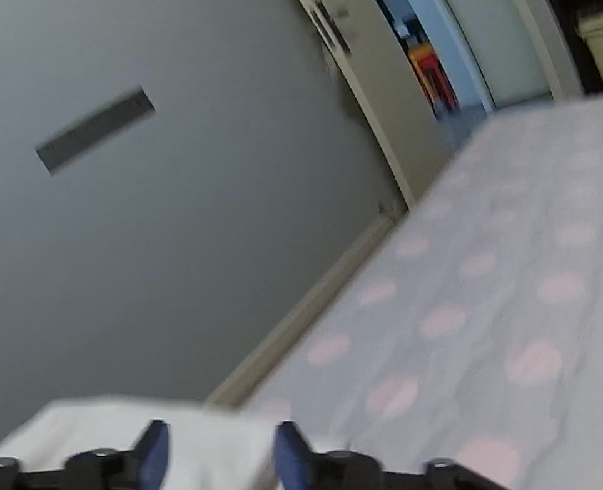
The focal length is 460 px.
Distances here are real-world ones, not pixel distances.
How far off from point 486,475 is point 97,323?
1.198 meters

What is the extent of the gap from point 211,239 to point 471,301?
1077 millimetres

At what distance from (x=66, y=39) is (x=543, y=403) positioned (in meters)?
1.576

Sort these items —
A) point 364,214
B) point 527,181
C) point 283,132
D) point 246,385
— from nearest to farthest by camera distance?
point 527,181
point 246,385
point 283,132
point 364,214

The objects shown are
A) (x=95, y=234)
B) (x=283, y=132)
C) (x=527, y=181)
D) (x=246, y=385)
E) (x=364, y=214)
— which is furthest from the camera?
(x=364, y=214)

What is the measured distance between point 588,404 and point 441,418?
179 millimetres

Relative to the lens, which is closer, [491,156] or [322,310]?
[491,156]

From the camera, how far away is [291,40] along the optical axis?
1.935 m

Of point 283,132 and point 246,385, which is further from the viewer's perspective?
point 283,132

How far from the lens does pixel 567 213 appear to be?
2.493 feet

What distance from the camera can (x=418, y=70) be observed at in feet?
12.001

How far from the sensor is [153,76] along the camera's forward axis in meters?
1.496

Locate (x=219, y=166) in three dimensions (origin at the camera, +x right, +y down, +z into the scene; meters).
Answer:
(-0.284, -0.284, 1.635)

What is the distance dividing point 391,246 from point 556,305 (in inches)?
17.18

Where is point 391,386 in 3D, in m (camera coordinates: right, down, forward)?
(0.124, 0.184, 0.601)

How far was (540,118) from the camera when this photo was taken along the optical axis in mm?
1247

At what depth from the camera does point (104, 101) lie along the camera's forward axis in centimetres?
137.6

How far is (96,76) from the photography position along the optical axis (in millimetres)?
1359

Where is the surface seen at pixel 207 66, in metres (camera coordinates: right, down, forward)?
(-0.323, -0.676, 1.642)

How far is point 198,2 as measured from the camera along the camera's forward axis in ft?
5.372

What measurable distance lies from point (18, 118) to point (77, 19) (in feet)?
1.387

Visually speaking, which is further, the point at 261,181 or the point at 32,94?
the point at 261,181

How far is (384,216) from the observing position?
2.265 meters
